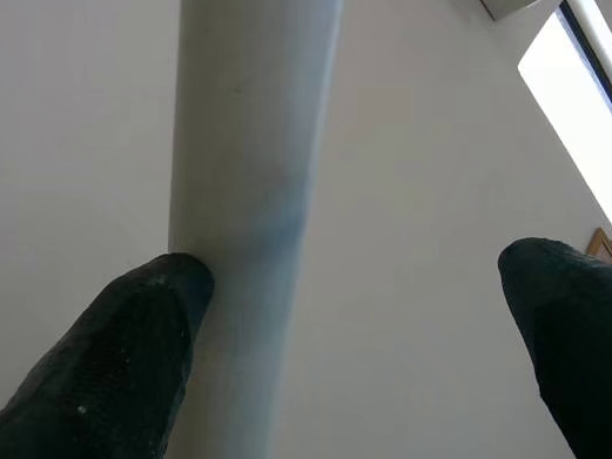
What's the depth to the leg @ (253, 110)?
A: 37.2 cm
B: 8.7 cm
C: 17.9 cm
B
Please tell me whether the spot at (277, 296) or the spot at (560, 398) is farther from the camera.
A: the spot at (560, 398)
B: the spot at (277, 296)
B
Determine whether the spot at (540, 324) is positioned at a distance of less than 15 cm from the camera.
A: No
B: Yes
B
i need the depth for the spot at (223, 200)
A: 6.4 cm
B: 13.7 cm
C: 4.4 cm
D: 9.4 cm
D
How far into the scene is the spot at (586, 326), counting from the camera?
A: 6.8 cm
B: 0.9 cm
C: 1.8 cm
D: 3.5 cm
A
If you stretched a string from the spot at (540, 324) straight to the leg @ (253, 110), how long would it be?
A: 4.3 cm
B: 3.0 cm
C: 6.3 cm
C
